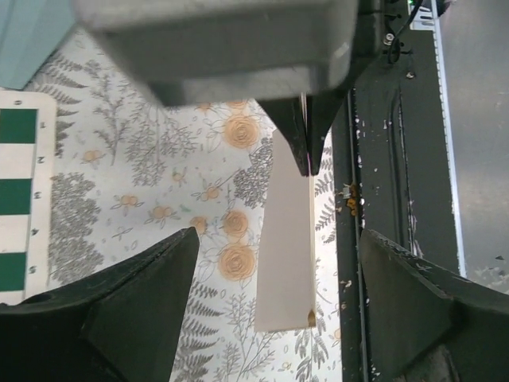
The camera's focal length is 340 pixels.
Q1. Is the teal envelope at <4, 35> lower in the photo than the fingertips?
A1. No.

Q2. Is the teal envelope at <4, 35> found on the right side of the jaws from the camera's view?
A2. no

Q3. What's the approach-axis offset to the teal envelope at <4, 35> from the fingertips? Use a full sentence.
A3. The forward distance from the fingertips along the gripper's axis to the teal envelope at <4, 35> is 282 mm.

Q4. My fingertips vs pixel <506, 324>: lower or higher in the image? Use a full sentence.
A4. The fingertips are higher in the image.

